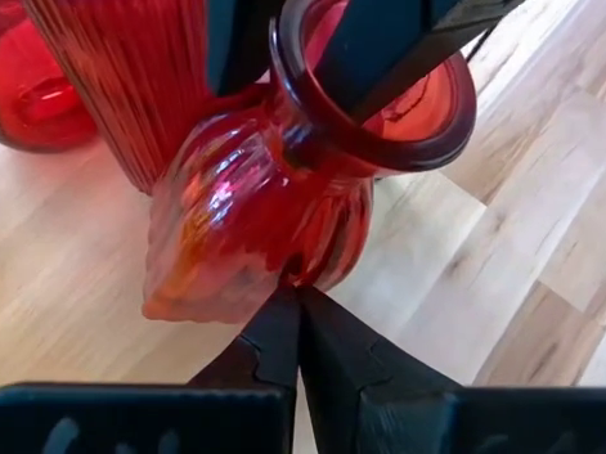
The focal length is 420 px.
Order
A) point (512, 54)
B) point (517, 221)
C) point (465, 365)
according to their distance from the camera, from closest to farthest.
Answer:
point (465, 365) → point (517, 221) → point (512, 54)

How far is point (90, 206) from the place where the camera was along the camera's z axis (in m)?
0.18

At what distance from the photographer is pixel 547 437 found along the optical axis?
0.04 m

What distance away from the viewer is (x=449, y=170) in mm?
261

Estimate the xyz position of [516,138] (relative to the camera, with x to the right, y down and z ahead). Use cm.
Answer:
(13.4, -5.6, 27.6)

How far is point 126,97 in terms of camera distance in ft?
0.33

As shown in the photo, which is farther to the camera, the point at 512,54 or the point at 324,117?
the point at 512,54

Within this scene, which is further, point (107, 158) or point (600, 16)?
point (600, 16)

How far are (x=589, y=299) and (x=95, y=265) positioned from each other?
261 millimetres

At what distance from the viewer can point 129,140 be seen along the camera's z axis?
11.4cm

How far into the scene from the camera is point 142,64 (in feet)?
0.31

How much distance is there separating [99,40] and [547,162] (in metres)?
0.27

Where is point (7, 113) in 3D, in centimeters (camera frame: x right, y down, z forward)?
(-10.9, -4.2, 14.3)

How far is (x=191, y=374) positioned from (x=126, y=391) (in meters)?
0.14

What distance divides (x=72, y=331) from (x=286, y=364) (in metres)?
0.14

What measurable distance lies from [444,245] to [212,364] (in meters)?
0.20

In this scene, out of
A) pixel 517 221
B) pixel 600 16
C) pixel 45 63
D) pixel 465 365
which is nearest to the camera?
pixel 45 63

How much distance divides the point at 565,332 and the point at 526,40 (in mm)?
199

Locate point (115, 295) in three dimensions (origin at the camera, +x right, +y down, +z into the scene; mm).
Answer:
(-79, 29, 168)

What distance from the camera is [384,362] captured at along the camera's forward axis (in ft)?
0.22

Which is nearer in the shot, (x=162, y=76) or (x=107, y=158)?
(x=162, y=76)

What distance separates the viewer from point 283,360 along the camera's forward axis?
6.5 cm

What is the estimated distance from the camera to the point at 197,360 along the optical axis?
16.5cm
